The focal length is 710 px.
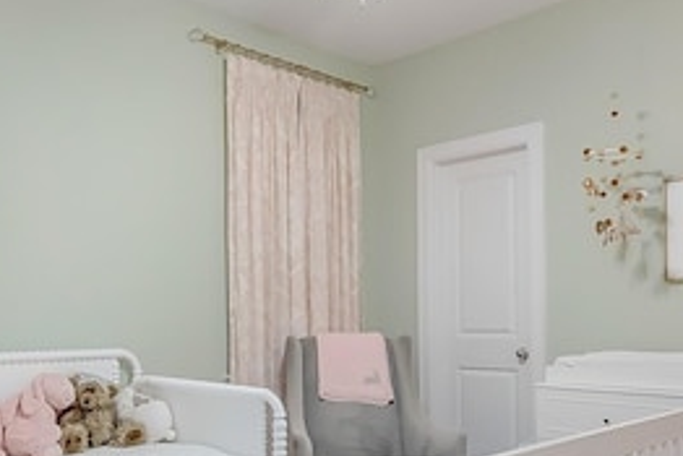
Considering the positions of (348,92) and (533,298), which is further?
(348,92)

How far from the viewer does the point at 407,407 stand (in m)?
3.24

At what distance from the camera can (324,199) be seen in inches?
152

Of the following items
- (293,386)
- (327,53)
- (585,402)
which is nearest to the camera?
(585,402)

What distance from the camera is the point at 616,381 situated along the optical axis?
261 cm

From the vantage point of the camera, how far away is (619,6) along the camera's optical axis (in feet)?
10.6

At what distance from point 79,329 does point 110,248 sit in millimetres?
362

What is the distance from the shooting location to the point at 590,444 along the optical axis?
1.18 m

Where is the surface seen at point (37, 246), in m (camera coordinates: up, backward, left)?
(-0.08, -2.80, 1.18)

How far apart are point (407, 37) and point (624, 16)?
1109 millimetres

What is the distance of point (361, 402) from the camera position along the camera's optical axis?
10.5 feet

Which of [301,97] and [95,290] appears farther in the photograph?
[301,97]

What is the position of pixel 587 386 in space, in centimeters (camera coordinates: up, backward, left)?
(-62, -267, -95)

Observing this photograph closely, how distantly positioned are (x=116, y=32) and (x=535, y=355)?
2.41m

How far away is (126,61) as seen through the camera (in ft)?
10.3

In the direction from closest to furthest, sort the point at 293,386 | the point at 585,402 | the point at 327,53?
the point at 585,402 < the point at 293,386 < the point at 327,53

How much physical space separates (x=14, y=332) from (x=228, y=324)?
0.97m

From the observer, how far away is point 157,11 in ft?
10.7

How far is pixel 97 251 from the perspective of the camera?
9.76 ft

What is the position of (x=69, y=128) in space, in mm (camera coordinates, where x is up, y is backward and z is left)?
(386, -2934, 1098)

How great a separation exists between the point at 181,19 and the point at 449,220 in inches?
67.6

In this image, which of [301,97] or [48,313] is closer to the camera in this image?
[48,313]

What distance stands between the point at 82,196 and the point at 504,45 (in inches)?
85.5
